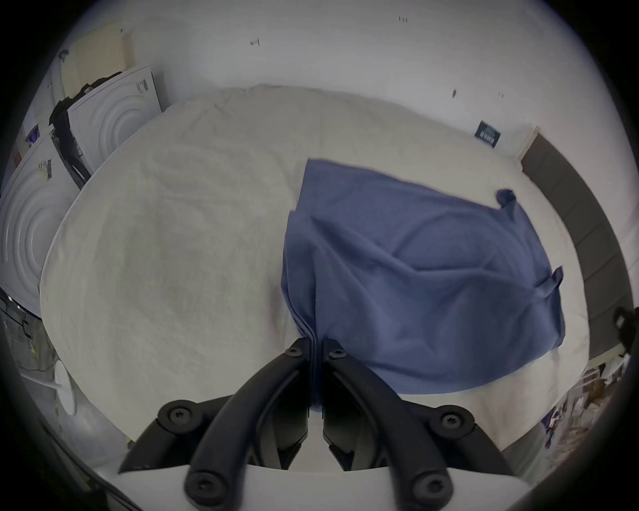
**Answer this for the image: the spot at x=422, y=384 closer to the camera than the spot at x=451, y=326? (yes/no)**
yes

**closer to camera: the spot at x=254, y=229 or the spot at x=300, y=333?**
the spot at x=300, y=333

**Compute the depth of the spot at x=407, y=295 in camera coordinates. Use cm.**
19.4 cm

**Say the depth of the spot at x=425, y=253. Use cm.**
22.7 cm

